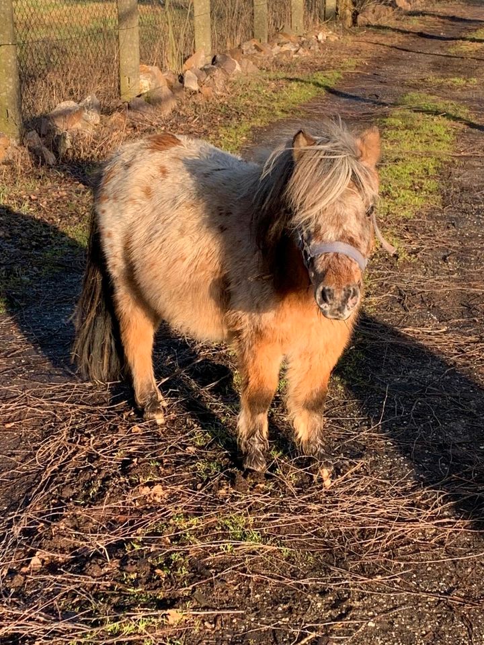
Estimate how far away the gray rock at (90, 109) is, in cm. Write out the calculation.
Endpoints: (93, 93), (93, 124)
Real size ≈ 39.4 cm
Apparent size = 124 − 93 = 31 px
Focal length ≈ 720 px
Distance = focal length × real size ÷ apparent size = 720 × 39.4 ÷ 31 = 915.1 cm
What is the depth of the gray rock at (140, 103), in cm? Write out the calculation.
Endpoints: (127, 105), (151, 105)
Real size ≈ 32.4 cm
Apparent size = 151 − 127 = 24 px
Distance = focal length × real size ÷ apparent size = 720 × 32.4 ÷ 24 = 972.0 cm
